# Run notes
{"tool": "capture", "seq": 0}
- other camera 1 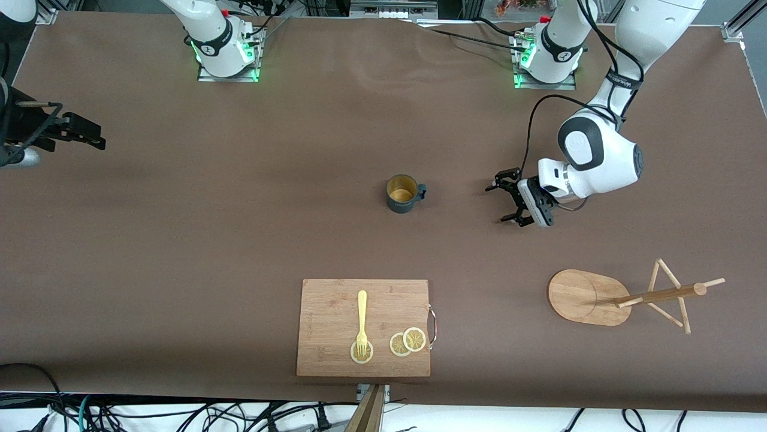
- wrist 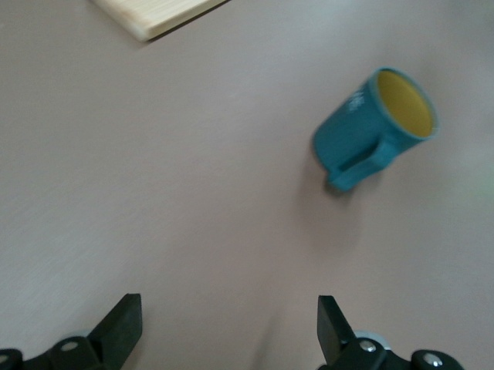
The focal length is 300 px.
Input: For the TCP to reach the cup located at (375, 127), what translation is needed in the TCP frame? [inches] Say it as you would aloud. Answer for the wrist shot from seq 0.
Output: Right five inches; up four inches; forward four inches.
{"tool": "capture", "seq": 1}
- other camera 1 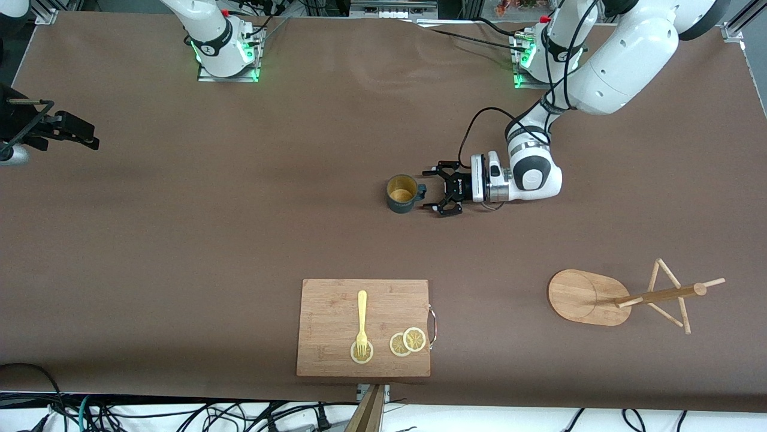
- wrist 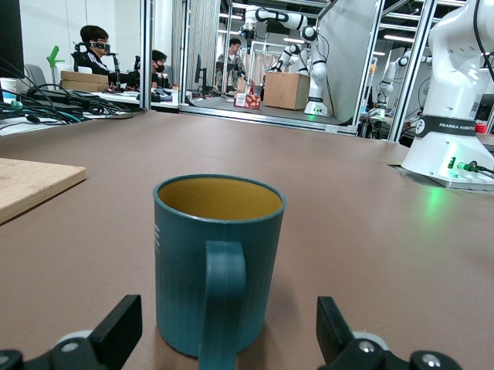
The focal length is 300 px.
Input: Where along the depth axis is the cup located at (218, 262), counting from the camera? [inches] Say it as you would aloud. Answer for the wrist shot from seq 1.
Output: Five inches.
